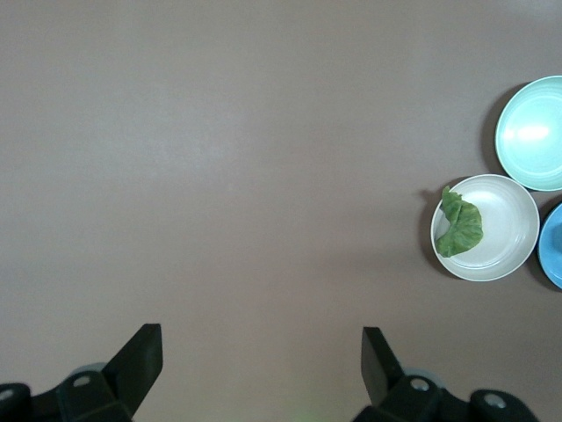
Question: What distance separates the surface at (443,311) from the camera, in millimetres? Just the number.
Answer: 663

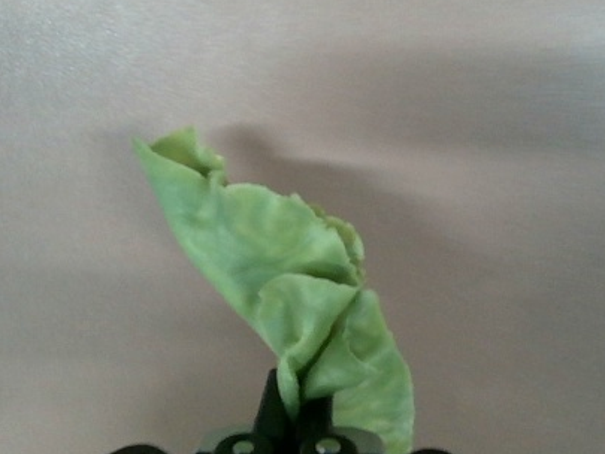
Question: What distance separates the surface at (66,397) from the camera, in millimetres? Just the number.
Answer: 225

